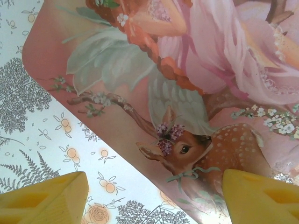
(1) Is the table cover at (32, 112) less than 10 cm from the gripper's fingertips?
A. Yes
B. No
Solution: B.
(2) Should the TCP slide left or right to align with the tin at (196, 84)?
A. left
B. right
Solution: B.
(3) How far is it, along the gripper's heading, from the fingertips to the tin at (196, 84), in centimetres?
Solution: 1.8 cm
